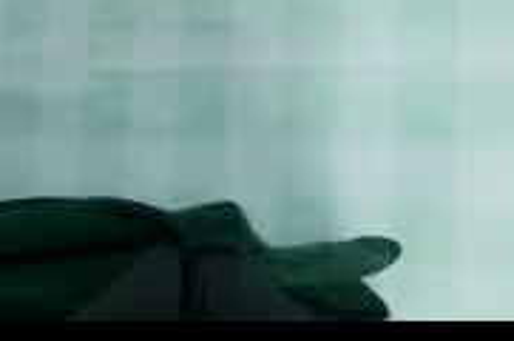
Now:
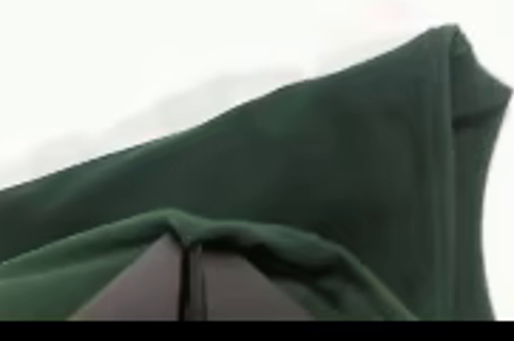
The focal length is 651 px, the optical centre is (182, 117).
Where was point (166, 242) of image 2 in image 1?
on the gripper
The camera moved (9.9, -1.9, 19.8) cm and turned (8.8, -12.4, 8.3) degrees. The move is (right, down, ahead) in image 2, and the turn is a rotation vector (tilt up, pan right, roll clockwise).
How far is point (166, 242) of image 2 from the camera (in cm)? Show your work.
Same point in image 1: it moves with the camera, so can't triangulate
Depth by eye ~ 17.9 cm
